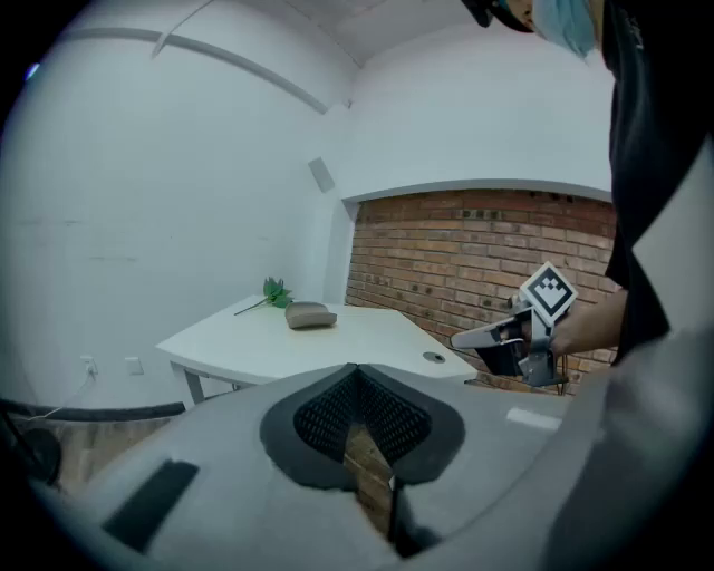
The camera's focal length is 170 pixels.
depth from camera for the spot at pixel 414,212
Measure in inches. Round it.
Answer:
approximately 35 inches
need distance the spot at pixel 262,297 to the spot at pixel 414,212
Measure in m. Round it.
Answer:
approximately 0.94 meters
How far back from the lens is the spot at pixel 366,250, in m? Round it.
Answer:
approximately 1.10 meters
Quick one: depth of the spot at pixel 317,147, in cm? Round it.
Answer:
approximately 97 centimeters
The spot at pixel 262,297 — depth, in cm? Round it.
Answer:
approximately 80 centimeters
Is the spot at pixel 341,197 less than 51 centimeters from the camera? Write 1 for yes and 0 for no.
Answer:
0
